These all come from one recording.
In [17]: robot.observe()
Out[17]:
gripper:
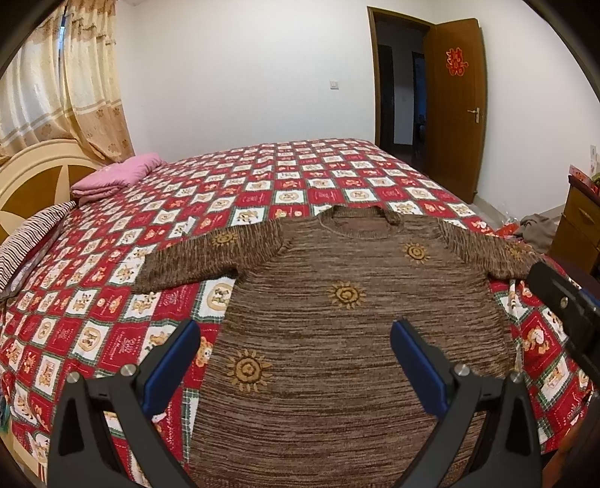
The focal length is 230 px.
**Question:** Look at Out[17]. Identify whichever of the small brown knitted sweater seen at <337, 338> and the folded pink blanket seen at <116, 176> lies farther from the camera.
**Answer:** The folded pink blanket.

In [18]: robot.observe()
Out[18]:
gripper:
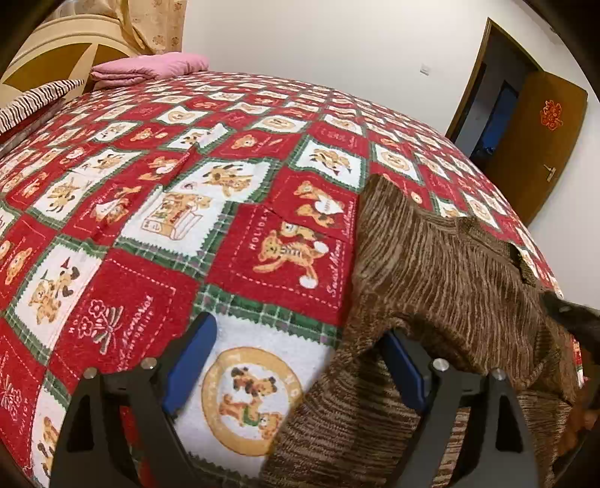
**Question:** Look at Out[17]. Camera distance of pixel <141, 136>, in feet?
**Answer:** 5.3 feet.

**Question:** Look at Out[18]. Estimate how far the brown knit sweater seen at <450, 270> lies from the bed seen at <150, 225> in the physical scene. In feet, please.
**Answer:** 0.8 feet.

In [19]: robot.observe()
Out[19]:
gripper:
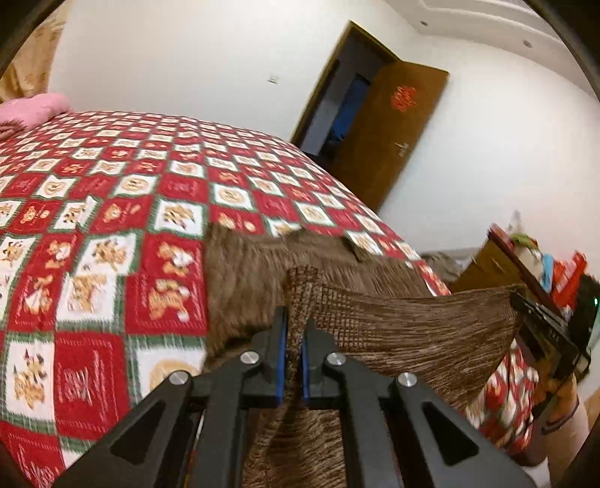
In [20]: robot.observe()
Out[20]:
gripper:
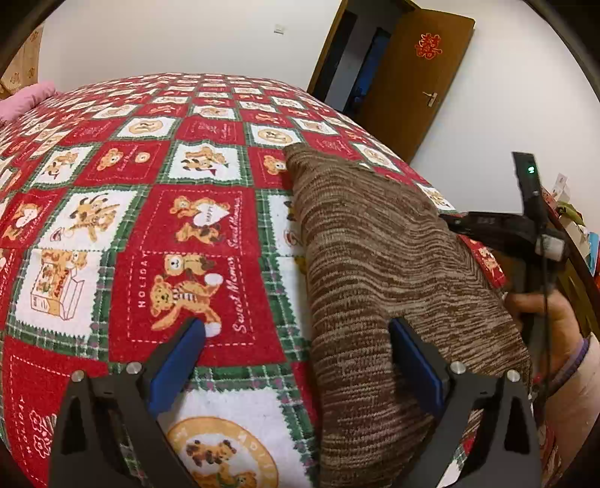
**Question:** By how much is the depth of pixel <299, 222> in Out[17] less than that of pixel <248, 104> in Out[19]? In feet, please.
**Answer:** 4.1 feet.

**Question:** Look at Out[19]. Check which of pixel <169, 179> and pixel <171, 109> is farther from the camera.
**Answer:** Pixel <171, 109>.

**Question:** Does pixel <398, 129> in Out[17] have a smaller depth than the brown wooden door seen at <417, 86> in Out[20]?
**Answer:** Nope.

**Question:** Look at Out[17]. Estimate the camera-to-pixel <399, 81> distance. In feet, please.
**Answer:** 9.0 feet.

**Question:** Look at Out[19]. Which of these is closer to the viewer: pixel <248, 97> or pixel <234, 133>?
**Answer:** Pixel <234, 133>.

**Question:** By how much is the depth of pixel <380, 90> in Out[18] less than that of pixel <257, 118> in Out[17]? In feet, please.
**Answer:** 1.3 feet.

